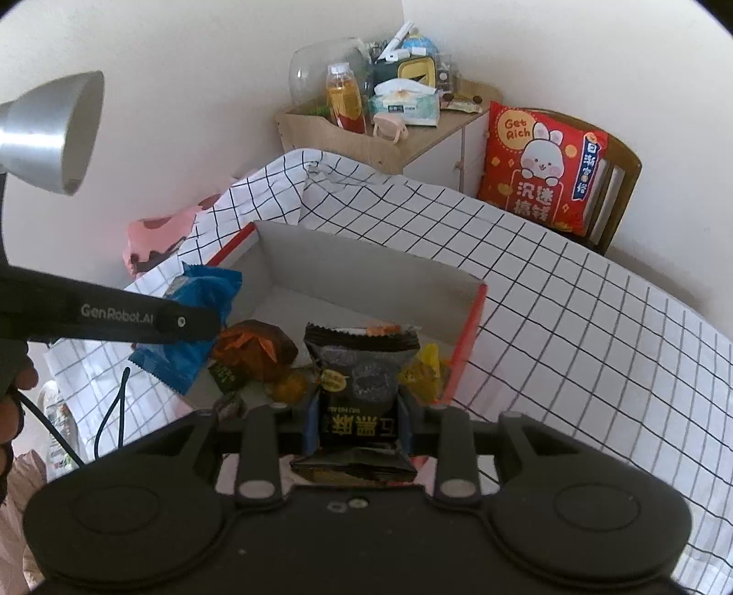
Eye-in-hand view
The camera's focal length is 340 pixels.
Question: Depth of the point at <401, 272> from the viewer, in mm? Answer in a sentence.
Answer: The depth is 330 mm.

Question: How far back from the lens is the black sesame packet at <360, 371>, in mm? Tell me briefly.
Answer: Around 132 mm.

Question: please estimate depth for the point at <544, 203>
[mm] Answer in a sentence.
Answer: The point at <544, 203> sits about 836 mm away.

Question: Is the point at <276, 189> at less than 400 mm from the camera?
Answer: No

